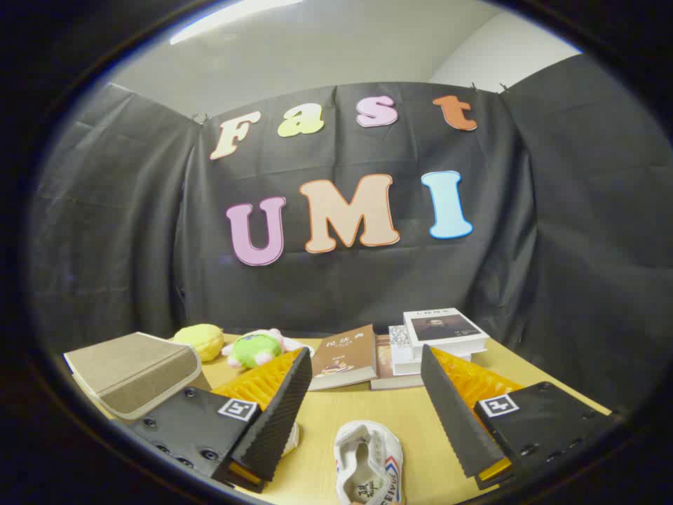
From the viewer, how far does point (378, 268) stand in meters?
0.867

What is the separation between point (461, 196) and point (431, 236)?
0.230m

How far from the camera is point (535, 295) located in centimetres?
67.8

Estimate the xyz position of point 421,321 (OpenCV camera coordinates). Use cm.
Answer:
(22.4, 21.3, 56.0)

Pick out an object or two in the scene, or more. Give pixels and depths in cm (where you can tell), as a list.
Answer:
- green plush toy (256, 349): 49.7 cm
- storage box (129, 372)
- white canvas shoe (368, 463)
- yellow plush toy (200, 340): 55.1 cm
- brown book (345, 358): 47.9 cm
- wooden table (399, 414): 31.5 cm

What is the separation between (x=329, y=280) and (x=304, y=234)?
235 millimetres

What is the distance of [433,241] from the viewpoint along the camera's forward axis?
0.818 m

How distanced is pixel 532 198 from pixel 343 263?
2.771 feet

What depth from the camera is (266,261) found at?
0.961 m

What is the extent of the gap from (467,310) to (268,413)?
90.8cm

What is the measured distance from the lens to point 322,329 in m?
0.913

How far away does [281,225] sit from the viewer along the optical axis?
949 mm

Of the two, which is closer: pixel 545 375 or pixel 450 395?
pixel 450 395

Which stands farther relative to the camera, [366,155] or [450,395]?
[366,155]

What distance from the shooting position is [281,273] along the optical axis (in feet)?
3.106

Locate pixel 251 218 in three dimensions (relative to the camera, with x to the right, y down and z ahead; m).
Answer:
(-0.388, -0.176, 0.982)

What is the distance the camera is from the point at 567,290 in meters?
0.504

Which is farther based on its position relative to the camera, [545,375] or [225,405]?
[545,375]
